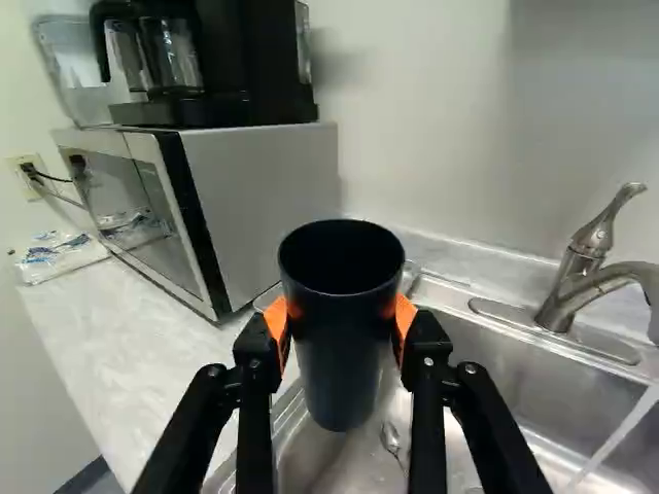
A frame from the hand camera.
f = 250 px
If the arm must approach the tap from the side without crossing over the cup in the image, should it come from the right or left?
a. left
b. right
b. right
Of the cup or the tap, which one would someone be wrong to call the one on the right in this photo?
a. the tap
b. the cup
b. the cup
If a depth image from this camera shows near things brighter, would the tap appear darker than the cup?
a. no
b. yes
b. yes
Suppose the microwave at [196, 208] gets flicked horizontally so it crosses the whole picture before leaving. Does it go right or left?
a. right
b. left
a. right
